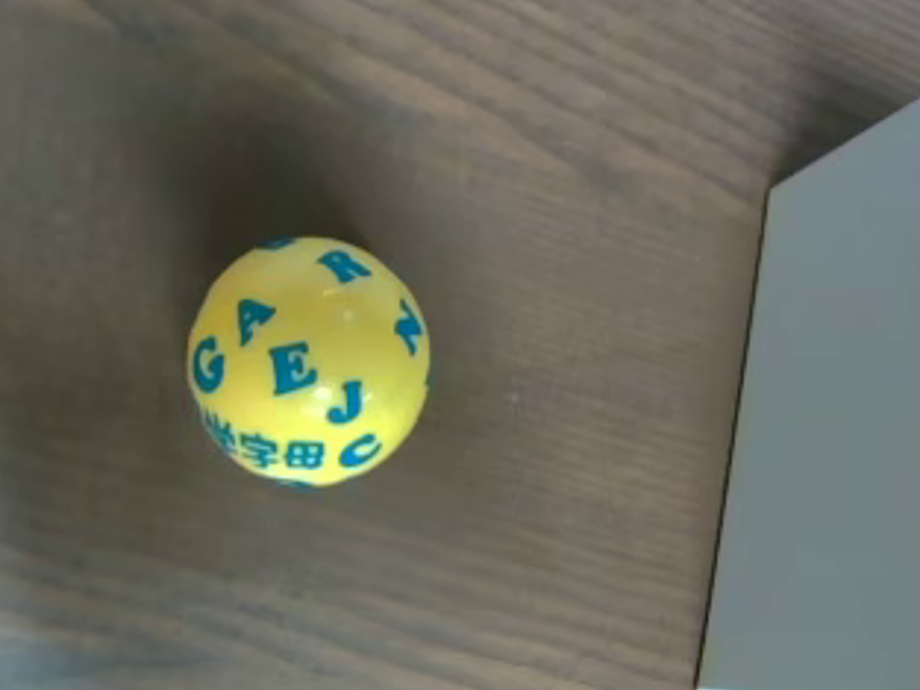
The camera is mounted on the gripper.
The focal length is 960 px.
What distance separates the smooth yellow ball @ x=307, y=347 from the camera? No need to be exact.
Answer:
~23cm
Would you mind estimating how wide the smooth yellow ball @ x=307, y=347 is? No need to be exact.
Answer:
~6cm
